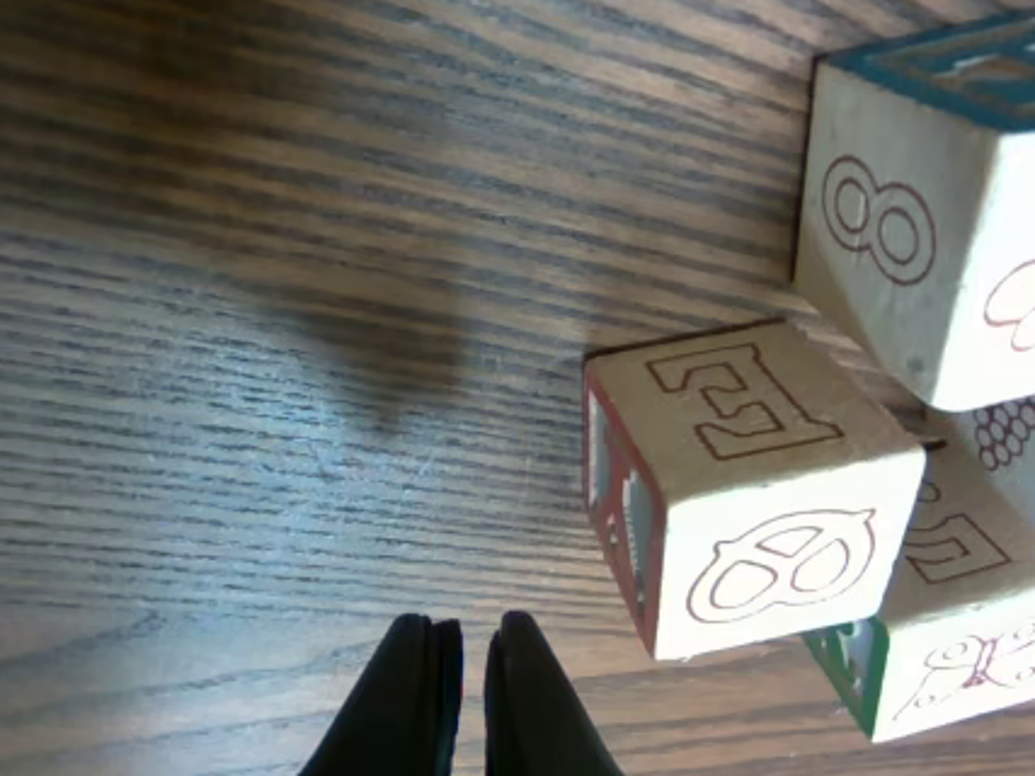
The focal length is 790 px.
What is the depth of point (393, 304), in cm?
9.9
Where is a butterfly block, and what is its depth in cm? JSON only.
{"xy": [1009, 241], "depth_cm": 7.1}
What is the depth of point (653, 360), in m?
0.105
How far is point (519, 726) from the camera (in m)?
0.067
